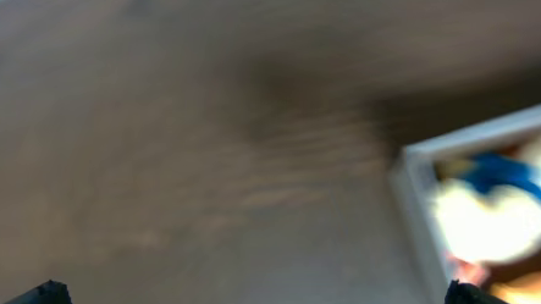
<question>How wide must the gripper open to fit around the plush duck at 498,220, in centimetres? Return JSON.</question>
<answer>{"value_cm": 8.4}</answer>
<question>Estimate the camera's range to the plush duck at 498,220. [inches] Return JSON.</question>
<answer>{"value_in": 12.2}</answer>
